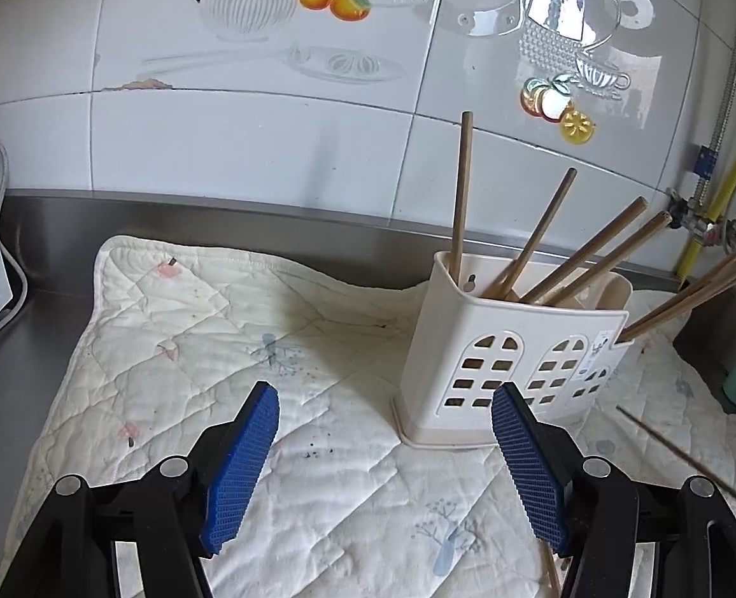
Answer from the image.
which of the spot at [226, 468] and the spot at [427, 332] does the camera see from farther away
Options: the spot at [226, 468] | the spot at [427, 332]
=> the spot at [427, 332]
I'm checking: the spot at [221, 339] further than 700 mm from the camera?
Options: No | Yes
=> No
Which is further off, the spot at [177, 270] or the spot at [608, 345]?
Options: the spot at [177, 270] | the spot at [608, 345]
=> the spot at [177, 270]
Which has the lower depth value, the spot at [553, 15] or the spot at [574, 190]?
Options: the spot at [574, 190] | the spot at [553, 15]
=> the spot at [553, 15]
